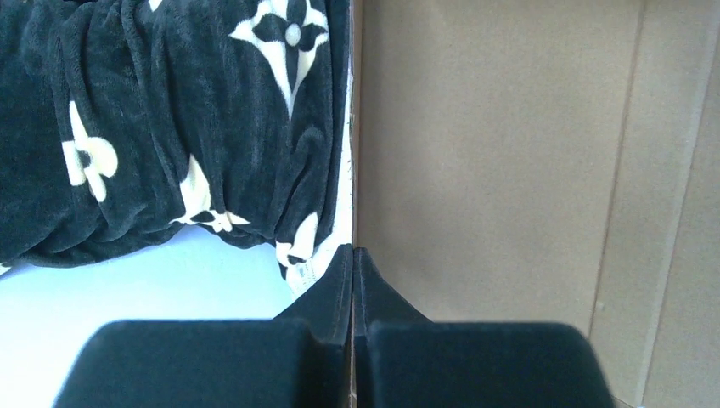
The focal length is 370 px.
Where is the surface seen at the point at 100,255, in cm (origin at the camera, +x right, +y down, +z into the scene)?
(-37.5, 6.8, 51.8)

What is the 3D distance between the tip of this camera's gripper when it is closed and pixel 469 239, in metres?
0.087

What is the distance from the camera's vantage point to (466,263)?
21.0 centimetres

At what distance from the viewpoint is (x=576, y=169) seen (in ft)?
0.654

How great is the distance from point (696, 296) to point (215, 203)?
42.5 cm

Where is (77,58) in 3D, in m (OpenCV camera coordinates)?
(-0.296, -0.156, 0.376)

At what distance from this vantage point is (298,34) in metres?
0.402

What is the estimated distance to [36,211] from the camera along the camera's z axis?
0.422 metres

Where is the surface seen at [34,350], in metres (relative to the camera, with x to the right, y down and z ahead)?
(-0.421, 0.183, 0.465)

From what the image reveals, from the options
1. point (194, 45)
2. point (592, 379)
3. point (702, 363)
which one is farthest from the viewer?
point (194, 45)

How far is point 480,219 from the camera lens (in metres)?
0.206

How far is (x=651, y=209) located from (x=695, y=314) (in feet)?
0.169

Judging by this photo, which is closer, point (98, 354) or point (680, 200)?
point (98, 354)

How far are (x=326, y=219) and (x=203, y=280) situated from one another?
272mm

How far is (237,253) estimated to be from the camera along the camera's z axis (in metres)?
0.617

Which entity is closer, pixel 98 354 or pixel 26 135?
pixel 98 354

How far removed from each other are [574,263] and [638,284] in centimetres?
3.1

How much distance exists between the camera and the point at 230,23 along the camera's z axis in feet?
1.235

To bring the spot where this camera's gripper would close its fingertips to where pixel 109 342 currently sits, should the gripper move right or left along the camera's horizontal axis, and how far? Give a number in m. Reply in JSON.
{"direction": "left", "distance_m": 0.020}

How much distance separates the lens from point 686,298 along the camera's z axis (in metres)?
0.172

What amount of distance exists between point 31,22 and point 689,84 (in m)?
0.578

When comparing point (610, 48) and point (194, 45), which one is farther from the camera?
point (194, 45)

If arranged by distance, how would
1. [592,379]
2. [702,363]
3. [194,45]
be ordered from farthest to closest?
[194,45]
[702,363]
[592,379]

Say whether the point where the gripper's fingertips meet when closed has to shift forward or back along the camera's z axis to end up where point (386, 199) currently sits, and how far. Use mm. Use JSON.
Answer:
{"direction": "forward", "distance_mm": 56}

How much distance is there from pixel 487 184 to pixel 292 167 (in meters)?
0.263

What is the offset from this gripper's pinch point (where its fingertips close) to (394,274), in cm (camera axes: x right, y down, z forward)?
(2.1, 2.0, 6.0)

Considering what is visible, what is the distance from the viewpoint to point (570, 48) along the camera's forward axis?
18.9cm
